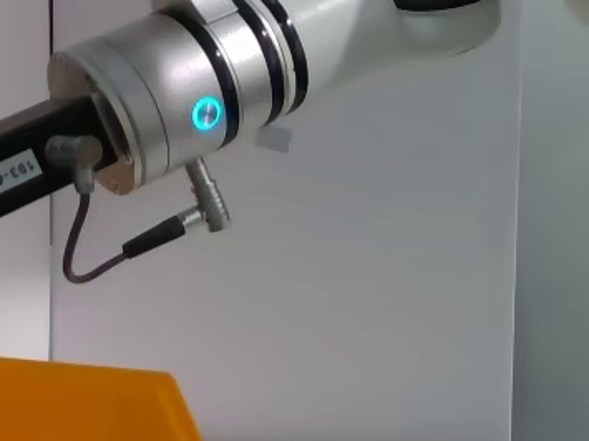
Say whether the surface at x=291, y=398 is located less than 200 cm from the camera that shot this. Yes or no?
Yes
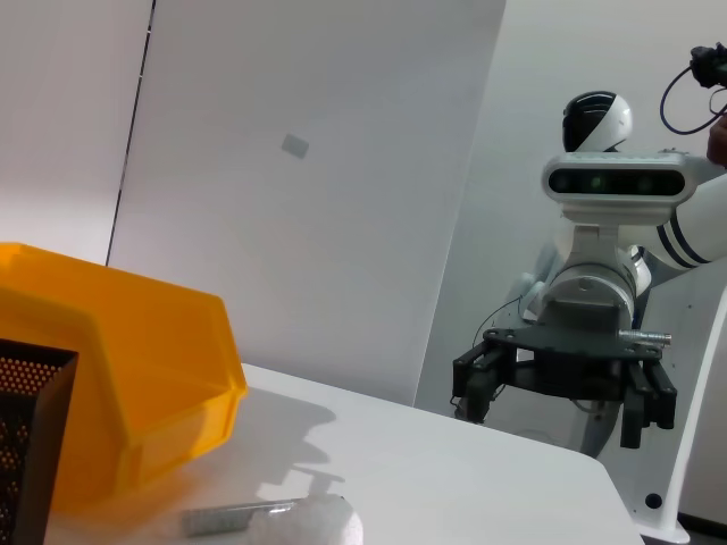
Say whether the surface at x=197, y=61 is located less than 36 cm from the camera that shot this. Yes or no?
No
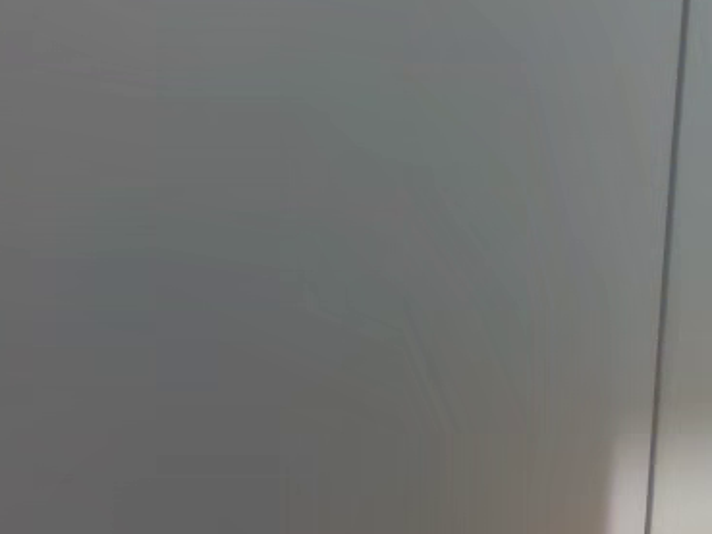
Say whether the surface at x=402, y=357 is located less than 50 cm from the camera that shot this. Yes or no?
Yes
